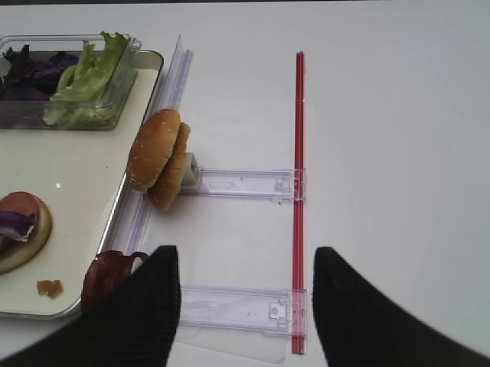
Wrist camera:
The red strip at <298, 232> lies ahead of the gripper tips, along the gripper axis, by 18.5 centimetres.
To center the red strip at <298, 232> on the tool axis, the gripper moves 4.8 centimetres to the right and 10.5 centimetres down.
